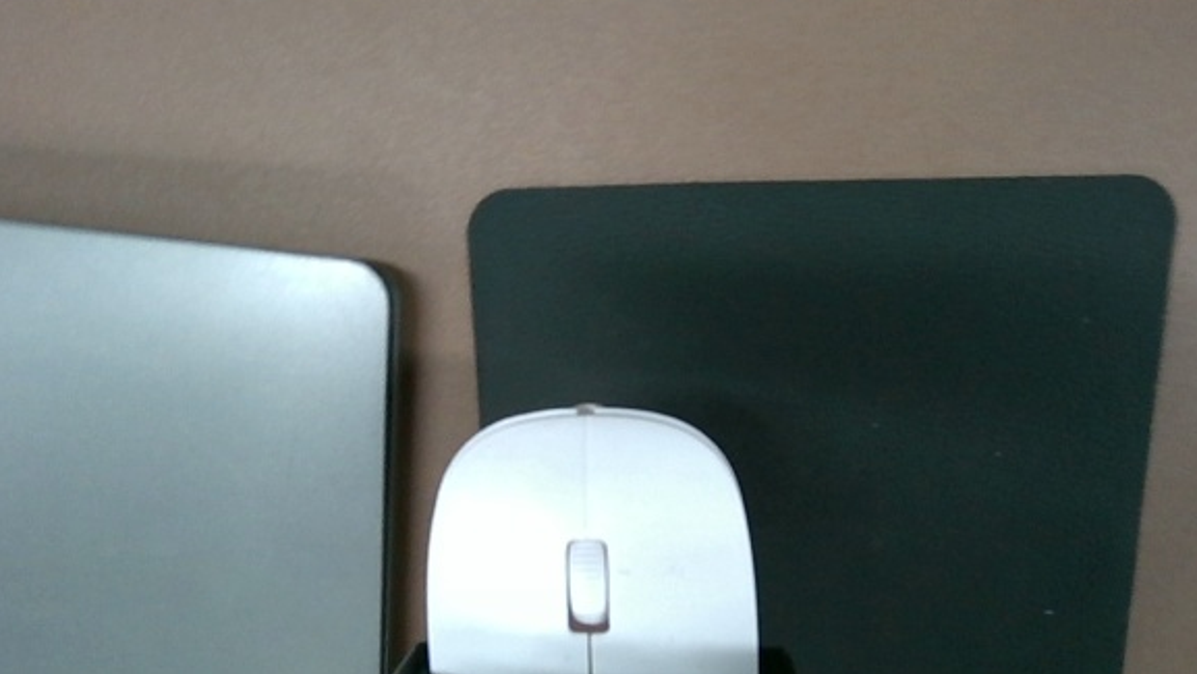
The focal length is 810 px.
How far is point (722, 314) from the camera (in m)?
0.19
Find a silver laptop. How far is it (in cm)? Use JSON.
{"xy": [183, 399], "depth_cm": 19.2}
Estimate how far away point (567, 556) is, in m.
0.13
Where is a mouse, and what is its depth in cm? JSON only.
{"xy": [594, 602], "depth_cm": 13.2}
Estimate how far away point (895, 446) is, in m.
0.20
